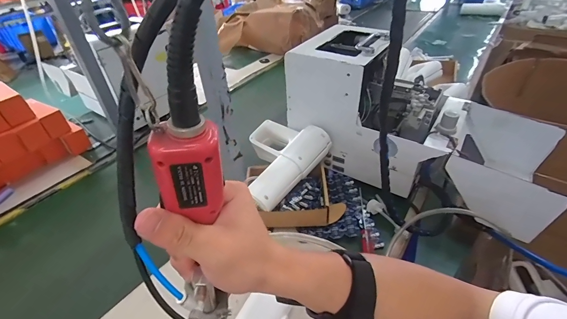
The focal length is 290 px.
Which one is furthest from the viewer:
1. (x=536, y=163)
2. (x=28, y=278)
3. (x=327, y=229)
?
(x=28, y=278)

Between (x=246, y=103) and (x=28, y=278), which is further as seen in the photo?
(x=246, y=103)

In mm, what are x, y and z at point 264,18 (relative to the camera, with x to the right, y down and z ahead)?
(-82, -599, 1242)

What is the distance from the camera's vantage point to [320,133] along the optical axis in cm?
61.2

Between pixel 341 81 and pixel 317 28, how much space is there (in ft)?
2.718

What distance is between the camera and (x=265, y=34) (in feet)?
4.303

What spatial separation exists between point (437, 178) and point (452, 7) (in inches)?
79.22

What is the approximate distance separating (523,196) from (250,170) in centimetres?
50.7

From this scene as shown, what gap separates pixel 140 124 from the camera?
89.6 centimetres

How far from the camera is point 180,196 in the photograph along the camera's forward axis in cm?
18.4

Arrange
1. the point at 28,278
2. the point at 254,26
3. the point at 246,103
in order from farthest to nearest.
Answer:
the point at 254,26
the point at 246,103
the point at 28,278

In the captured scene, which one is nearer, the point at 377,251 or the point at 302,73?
the point at 377,251

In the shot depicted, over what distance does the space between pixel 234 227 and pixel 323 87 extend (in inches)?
17.48

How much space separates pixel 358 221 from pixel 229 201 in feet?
1.368

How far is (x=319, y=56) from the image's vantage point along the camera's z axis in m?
0.558

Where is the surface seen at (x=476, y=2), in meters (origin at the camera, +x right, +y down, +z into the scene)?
(1.313, -1.066, 1.989)

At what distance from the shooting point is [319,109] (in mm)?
623

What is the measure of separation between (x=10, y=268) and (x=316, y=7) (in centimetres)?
138.8

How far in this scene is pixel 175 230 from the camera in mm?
185

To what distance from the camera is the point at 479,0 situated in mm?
2005

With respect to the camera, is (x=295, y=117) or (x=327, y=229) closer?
(x=327, y=229)

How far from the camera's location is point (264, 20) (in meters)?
1.244

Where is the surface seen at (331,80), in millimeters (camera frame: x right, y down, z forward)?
(93, -153, 569)
